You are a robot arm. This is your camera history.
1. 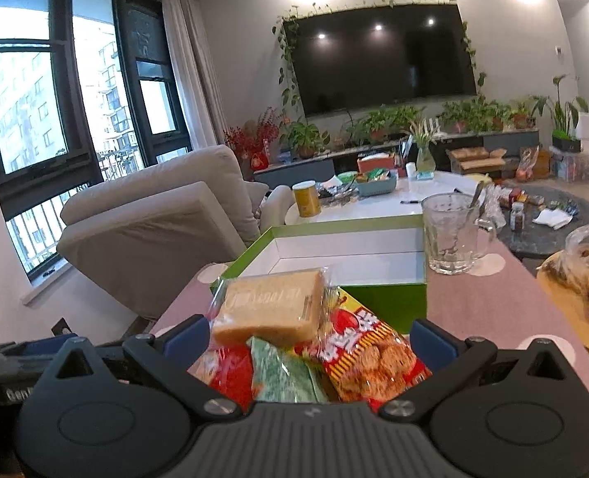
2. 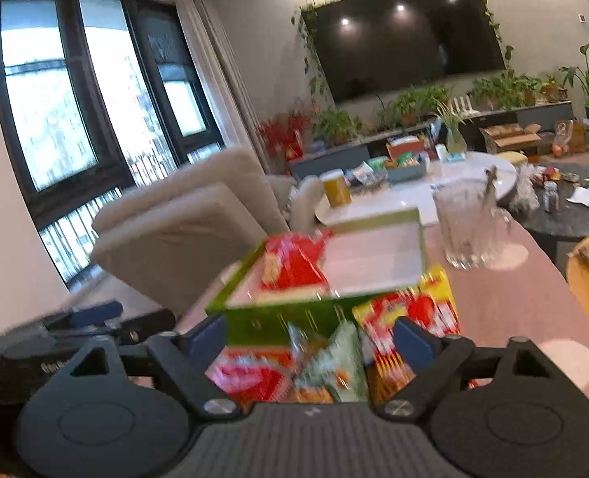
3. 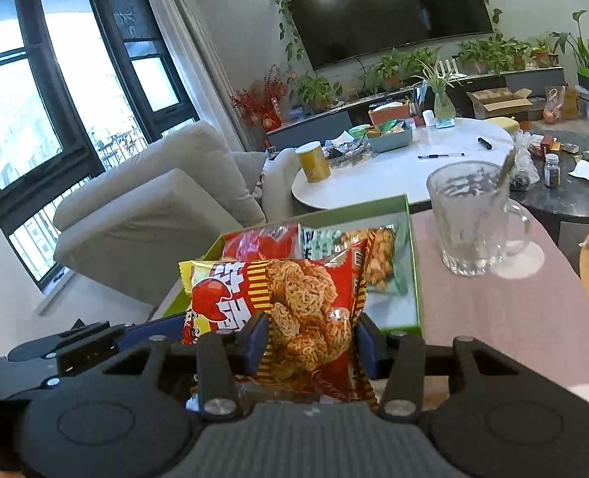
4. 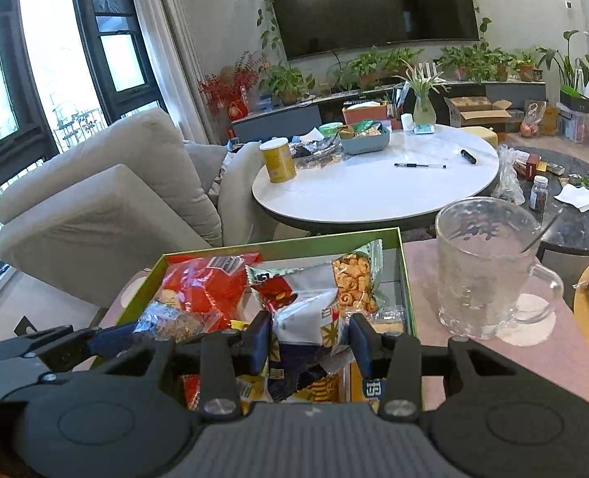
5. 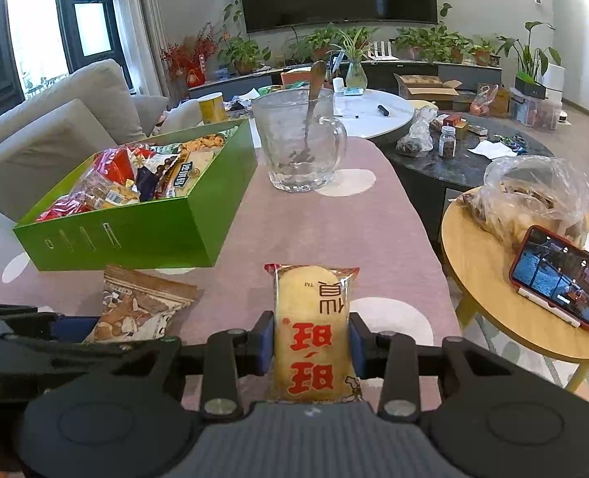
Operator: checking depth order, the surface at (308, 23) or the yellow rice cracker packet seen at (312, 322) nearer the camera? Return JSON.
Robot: {"result": "yellow rice cracker packet seen at (312, 322)"}
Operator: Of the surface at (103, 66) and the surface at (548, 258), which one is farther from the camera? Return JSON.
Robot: {"result": "surface at (103, 66)"}
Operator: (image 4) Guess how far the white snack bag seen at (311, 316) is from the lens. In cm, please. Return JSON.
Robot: {"result_cm": 12.1}
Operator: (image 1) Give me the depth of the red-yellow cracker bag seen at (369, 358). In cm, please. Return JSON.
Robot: {"result_cm": 21.8}
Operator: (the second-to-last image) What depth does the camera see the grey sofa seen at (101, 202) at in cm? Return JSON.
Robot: {"result_cm": 42.5}
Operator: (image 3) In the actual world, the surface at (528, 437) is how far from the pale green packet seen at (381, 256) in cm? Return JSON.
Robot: {"result_cm": 28.8}
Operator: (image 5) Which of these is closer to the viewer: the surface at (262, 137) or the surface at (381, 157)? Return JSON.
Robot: {"result": "surface at (262, 137)"}
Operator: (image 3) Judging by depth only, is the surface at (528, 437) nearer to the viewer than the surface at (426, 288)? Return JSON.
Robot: {"result": true}
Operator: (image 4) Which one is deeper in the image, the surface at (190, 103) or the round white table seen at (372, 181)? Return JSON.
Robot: {"result": "surface at (190, 103)"}
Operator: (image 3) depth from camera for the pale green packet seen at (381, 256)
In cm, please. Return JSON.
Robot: {"result_cm": 31.8}
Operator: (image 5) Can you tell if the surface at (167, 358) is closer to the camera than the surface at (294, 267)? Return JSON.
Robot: {"result": true}
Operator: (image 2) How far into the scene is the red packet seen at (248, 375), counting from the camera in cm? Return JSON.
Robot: {"result_cm": 30.6}
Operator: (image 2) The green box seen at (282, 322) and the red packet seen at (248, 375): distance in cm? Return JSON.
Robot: {"result_cm": 7.2}
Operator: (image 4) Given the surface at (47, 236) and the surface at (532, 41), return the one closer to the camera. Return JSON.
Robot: {"result": "surface at (47, 236)"}
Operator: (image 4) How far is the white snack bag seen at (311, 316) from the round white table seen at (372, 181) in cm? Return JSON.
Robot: {"result_cm": 69.0}
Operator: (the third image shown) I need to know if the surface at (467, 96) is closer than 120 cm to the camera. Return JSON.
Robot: {"result": false}
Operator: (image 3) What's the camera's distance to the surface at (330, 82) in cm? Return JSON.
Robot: {"result_cm": 225.3}
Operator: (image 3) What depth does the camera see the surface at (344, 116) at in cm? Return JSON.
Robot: {"result_cm": 221.5}
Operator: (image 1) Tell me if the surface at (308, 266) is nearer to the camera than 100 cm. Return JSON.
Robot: {"result": true}
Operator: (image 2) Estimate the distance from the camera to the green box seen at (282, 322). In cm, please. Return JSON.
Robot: {"result_cm": 33.5}
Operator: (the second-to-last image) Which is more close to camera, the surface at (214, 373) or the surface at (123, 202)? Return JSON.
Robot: {"result": "surface at (214, 373)"}
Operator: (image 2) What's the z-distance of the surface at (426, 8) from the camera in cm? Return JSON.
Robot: {"result_cm": 182.1}
